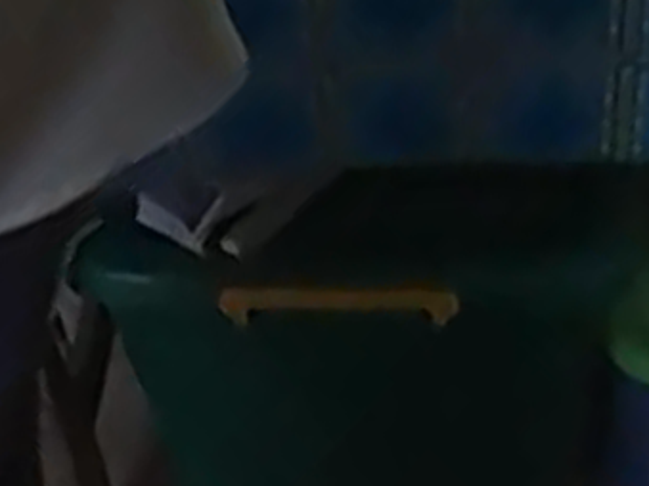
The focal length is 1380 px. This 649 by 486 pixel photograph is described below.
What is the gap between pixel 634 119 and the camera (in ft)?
2.851

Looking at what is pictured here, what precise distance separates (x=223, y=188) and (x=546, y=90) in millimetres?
269

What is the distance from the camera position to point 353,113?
86.3cm

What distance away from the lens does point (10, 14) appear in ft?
0.718

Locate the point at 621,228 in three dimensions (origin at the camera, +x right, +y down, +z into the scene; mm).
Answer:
(215, -10, 987)

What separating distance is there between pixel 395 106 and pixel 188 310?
0.403 m

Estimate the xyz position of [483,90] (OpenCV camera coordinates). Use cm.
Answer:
(9.6, -9.2, 82.7)

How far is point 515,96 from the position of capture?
828 mm

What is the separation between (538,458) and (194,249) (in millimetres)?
415

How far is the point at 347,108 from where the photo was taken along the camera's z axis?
86.4 centimetres

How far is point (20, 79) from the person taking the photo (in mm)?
232

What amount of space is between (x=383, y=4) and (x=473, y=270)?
279mm

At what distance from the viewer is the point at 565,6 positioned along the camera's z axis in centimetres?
82.0

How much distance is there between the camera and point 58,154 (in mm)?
256

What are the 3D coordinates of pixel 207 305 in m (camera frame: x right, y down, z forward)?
(-0.098, 0.052, 1.183)

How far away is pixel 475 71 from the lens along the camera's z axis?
82.0 centimetres
